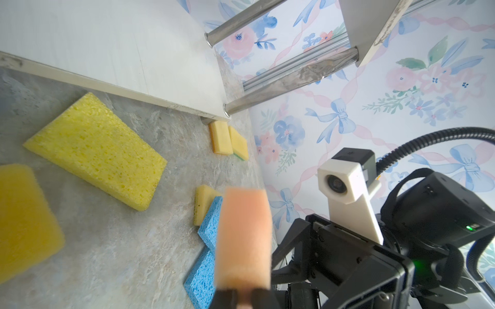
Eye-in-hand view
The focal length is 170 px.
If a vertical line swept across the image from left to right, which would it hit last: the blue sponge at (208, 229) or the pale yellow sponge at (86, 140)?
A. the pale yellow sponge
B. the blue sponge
B. the blue sponge
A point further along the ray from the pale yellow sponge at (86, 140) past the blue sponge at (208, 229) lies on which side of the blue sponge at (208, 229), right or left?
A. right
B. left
A. right
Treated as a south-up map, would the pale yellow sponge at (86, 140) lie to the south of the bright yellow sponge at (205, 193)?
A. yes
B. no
A. yes
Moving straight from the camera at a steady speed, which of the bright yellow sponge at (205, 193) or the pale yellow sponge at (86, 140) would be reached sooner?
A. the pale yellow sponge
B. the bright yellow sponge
A. the pale yellow sponge
